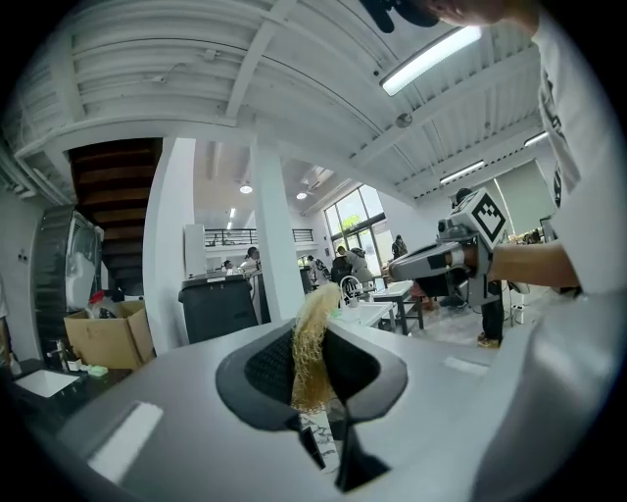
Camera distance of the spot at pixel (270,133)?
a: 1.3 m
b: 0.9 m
a
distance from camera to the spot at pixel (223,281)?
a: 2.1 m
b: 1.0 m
b
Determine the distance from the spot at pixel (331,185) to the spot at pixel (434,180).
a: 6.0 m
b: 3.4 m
b
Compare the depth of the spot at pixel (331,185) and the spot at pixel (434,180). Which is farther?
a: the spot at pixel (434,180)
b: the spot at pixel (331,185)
b
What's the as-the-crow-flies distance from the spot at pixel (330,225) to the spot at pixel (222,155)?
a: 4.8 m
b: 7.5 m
a
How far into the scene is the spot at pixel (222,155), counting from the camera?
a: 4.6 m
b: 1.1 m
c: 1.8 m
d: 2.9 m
d
